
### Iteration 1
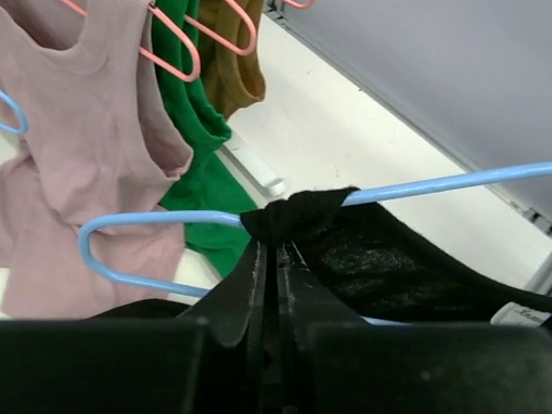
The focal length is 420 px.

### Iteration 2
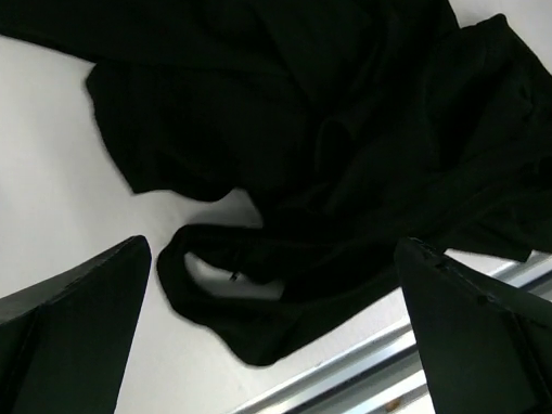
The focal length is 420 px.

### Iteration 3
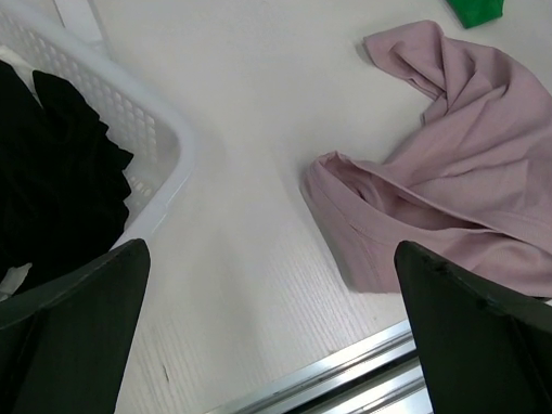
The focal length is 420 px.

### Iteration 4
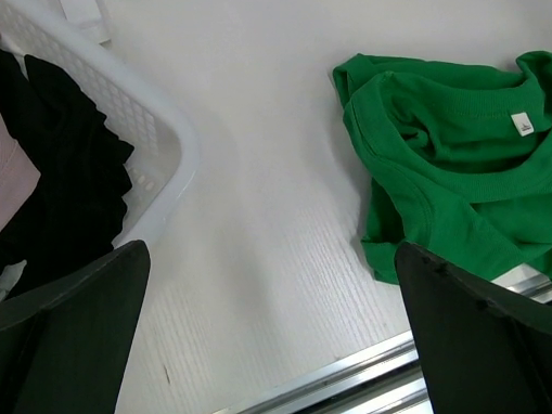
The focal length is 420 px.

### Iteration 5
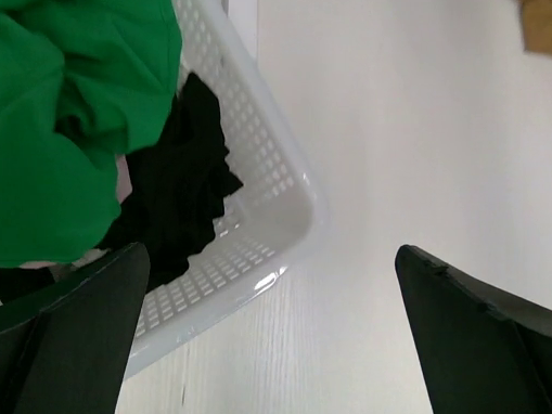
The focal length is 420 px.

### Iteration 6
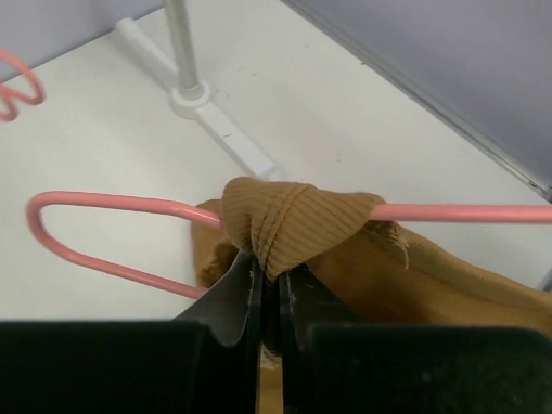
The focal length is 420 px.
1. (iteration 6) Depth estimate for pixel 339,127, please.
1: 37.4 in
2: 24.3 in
2: 24.3 in
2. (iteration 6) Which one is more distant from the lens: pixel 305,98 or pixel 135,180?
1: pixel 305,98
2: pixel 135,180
1: pixel 305,98
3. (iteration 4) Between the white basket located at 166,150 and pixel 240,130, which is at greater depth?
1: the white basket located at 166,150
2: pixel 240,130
2: pixel 240,130
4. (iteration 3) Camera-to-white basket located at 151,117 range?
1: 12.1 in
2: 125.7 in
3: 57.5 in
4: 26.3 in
1: 12.1 in
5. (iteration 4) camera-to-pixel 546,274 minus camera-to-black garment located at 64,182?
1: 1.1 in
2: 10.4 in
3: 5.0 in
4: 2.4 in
4: 2.4 in
